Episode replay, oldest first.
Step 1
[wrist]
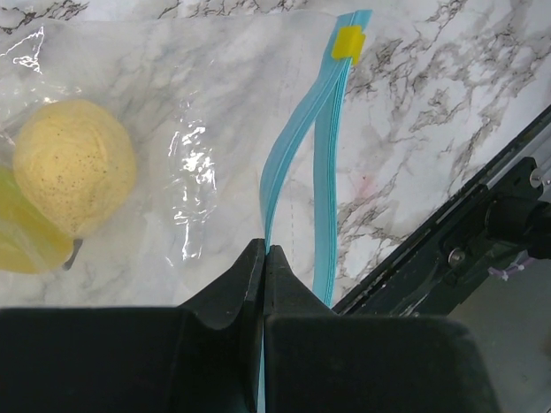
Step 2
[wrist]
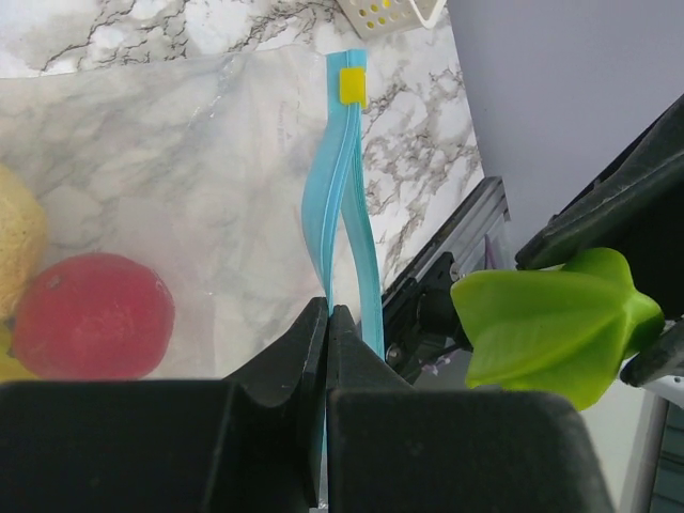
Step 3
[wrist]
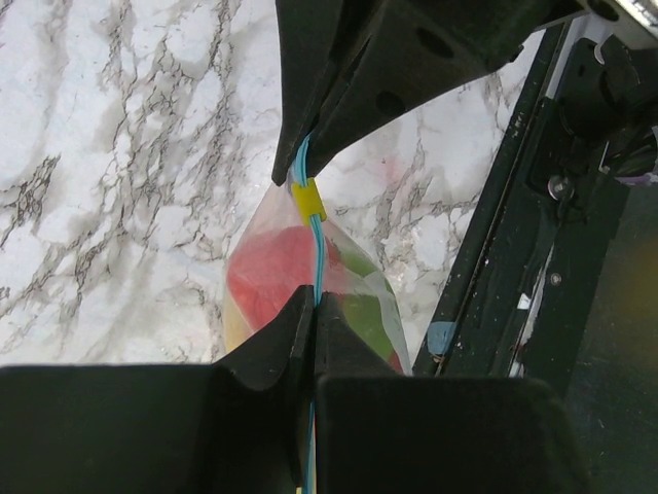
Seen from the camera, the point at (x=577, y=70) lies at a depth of 453 mm.
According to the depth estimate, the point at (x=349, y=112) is 111 mm from the camera.
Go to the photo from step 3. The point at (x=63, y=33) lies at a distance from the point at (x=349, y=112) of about 410 mm.
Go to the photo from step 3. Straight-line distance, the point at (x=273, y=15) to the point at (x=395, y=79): 393 mm.
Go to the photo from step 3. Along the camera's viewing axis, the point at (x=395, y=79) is 88 mm out.
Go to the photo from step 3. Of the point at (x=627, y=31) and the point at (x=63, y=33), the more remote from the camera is the point at (x=63, y=33).
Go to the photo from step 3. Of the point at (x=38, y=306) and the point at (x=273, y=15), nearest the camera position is the point at (x=38, y=306).
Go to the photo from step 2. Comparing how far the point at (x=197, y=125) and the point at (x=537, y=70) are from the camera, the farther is the point at (x=537, y=70).
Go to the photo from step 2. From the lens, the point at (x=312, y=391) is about 81 mm away.
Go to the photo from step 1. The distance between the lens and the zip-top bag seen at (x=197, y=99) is 309 mm.
